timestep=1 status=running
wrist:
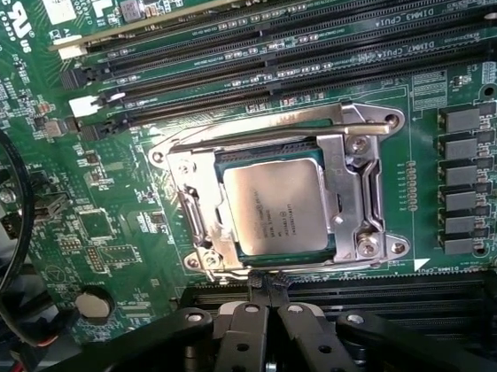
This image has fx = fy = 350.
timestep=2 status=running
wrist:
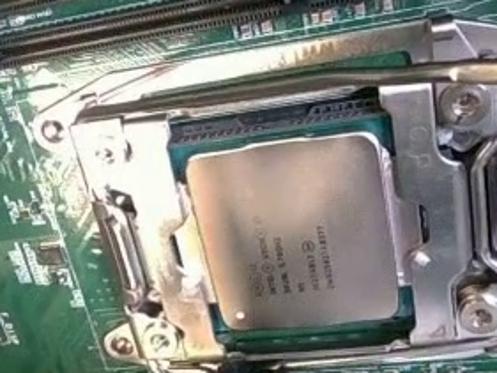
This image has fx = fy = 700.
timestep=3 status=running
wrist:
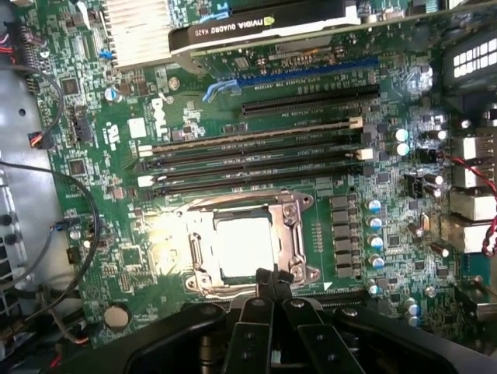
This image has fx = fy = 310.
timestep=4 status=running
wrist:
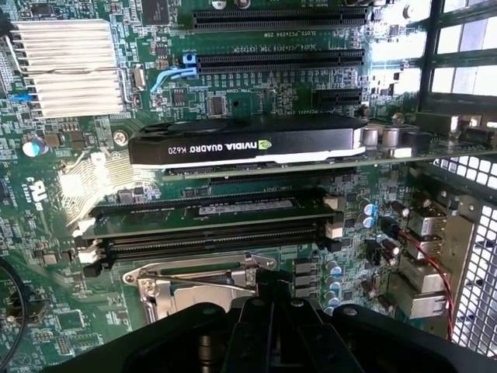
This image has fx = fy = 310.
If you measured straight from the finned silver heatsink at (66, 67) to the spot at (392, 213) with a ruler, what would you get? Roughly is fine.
21 centimetres

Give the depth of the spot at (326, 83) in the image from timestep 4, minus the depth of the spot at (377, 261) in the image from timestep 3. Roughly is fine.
-4 centimetres

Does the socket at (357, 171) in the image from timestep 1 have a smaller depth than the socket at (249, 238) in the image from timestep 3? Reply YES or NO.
YES

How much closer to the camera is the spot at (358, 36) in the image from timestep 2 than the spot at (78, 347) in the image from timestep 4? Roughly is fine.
9 centimetres

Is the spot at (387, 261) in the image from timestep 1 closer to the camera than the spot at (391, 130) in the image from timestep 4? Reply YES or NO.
NO

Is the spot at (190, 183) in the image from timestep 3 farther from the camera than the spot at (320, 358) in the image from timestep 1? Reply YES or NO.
YES

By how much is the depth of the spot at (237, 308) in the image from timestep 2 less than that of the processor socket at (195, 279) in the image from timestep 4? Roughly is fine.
5 centimetres

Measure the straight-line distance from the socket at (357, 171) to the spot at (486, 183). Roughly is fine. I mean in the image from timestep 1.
5 centimetres

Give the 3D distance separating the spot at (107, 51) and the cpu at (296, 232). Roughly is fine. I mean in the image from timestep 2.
5 centimetres

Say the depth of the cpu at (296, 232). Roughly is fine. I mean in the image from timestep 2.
14 centimetres

